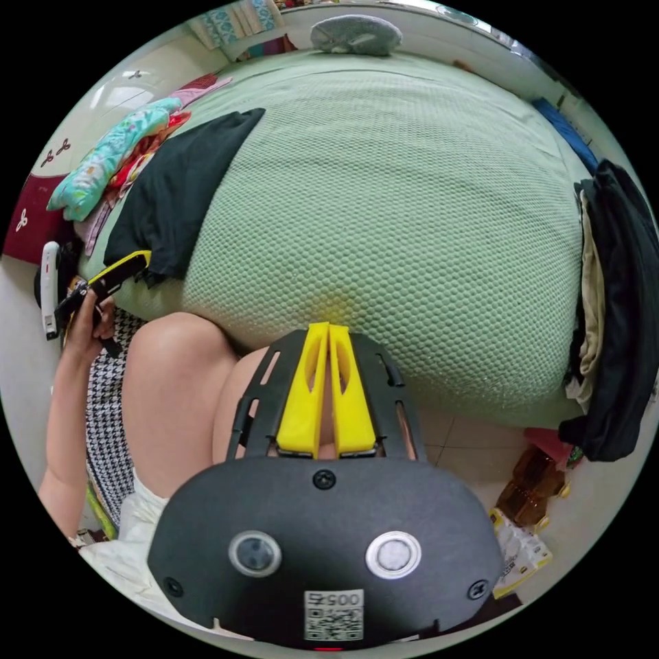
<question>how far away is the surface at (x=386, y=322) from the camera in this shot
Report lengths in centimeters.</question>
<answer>18 cm.</answer>
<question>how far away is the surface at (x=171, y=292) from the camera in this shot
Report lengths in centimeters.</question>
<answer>23 cm.</answer>
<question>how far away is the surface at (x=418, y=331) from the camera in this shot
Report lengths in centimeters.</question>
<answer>17 cm.</answer>
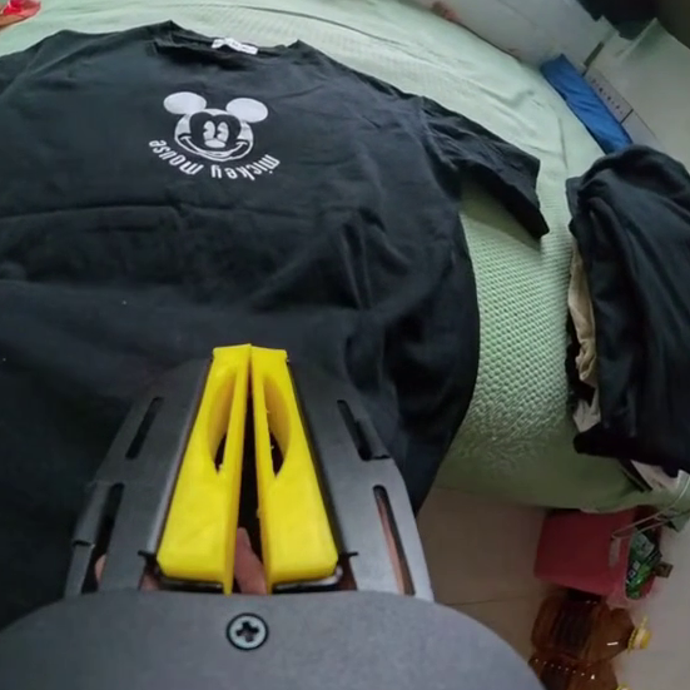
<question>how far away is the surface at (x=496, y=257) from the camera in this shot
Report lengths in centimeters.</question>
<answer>40 cm.</answer>
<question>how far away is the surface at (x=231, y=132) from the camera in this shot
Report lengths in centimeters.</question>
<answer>34 cm.</answer>
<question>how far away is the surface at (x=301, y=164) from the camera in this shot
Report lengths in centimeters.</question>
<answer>35 cm.</answer>
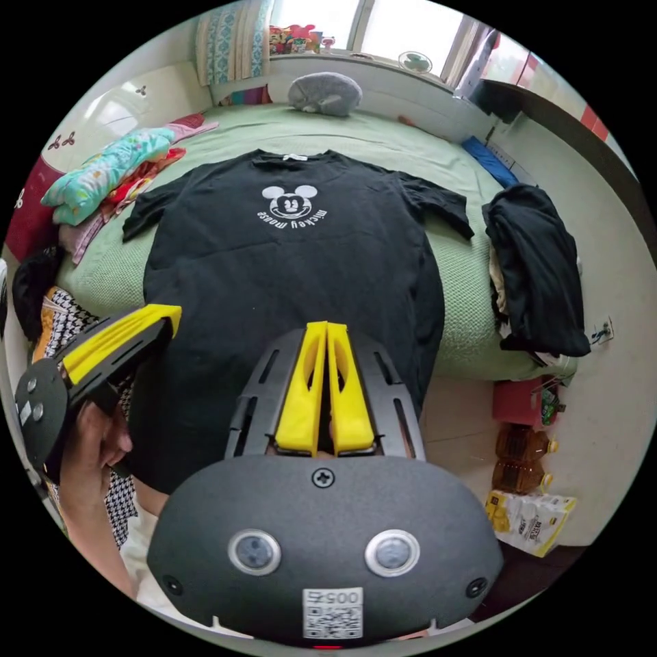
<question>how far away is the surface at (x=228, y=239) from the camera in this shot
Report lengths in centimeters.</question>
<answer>31 cm.</answer>
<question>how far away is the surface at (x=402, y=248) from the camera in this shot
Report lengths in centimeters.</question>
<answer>33 cm.</answer>
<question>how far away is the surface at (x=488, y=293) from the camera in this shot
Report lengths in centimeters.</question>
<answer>33 cm.</answer>
